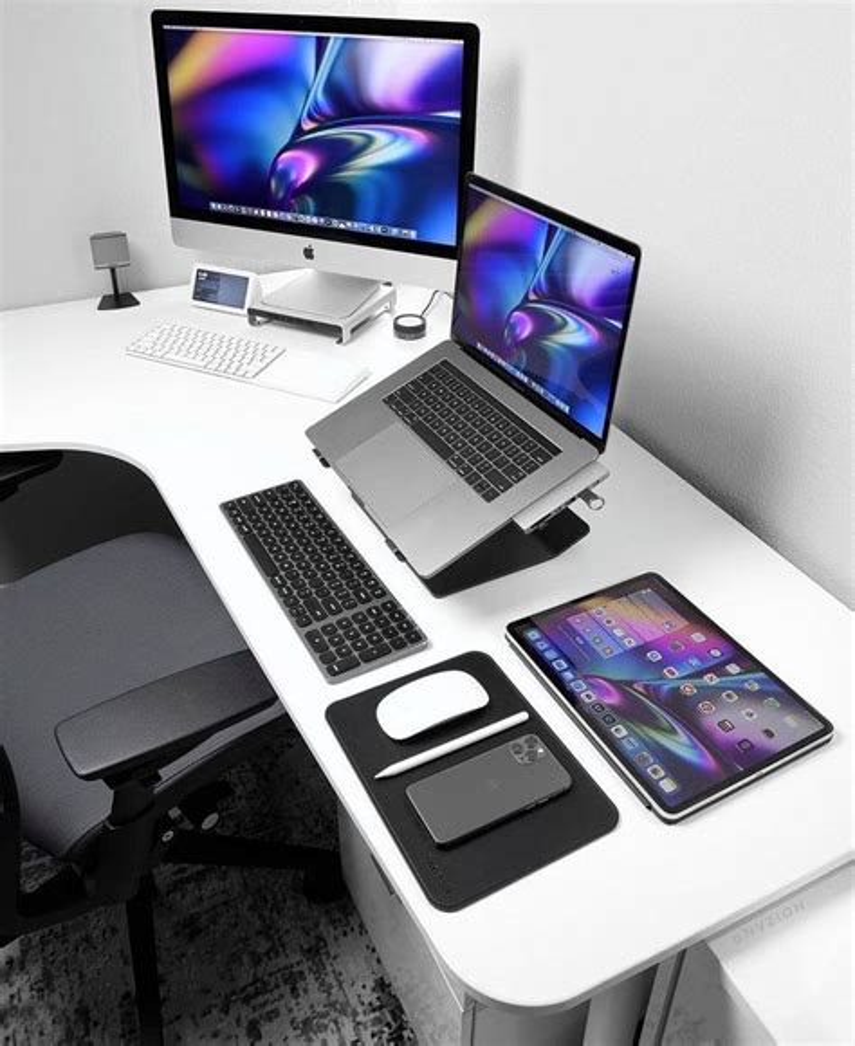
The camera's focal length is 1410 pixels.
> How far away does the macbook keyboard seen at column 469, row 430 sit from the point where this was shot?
Measured from the camera, the macbook keyboard seen at column 469, row 430 is 171.7 cm away.
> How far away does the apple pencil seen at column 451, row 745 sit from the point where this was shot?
Measured from the camera, the apple pencil seen at column 451, row 745 is 144.0 cm away.
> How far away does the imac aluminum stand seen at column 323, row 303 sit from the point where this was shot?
Measured from the camera, the imac aluminum stand seen at column 323, row 303 is 217.4 cm away.
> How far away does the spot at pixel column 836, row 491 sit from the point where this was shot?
Measured from the camera, the spot at pixel column 836, row 491 is 163.5 cm away.
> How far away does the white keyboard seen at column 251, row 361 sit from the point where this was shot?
Measured from the camera, the white keyboard seen at column 251, row 361 is 207.0 cm away.
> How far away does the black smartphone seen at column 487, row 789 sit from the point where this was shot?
Measured from the camera, the black smartphone seen at column 487, row 789 is 139.2 cm away.
